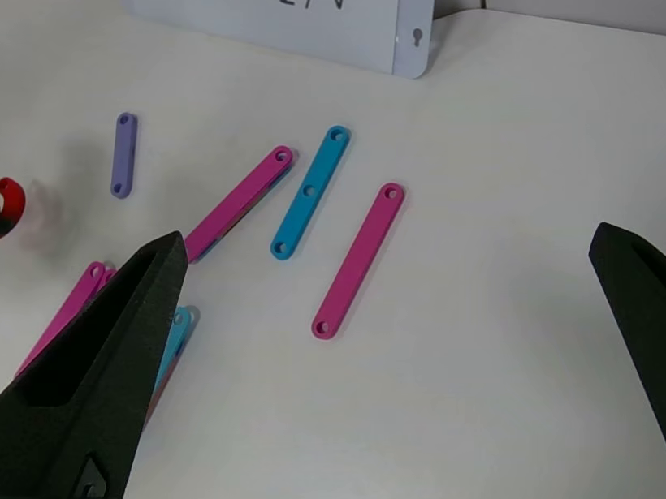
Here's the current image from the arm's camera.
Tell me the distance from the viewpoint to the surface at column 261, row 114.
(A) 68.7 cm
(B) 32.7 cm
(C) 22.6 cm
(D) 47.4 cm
(D)
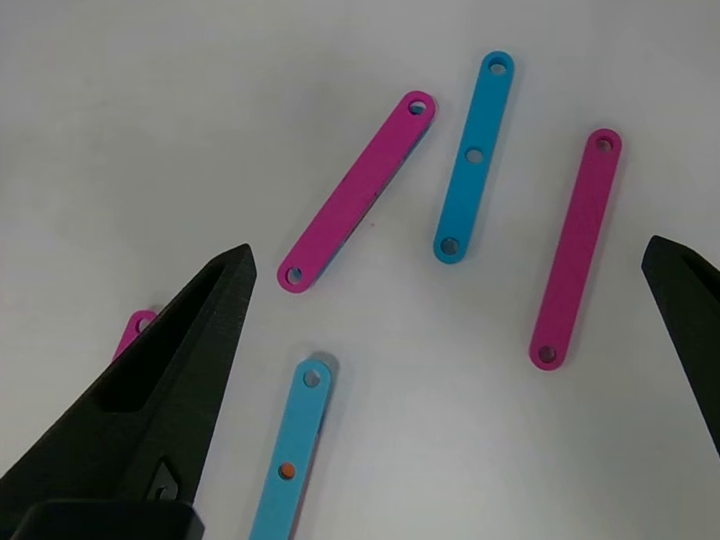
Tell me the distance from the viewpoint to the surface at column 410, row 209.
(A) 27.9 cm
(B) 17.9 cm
(A)
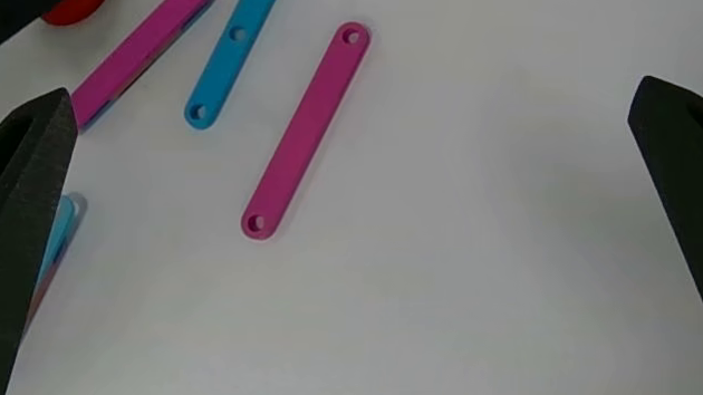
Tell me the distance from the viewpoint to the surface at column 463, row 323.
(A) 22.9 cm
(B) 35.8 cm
(B)
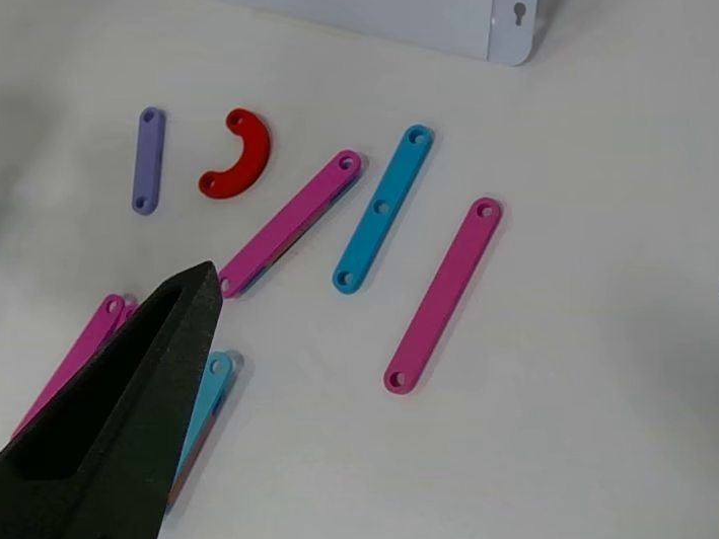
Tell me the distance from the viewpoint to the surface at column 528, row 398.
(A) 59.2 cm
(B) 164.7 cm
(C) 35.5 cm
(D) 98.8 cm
(C)
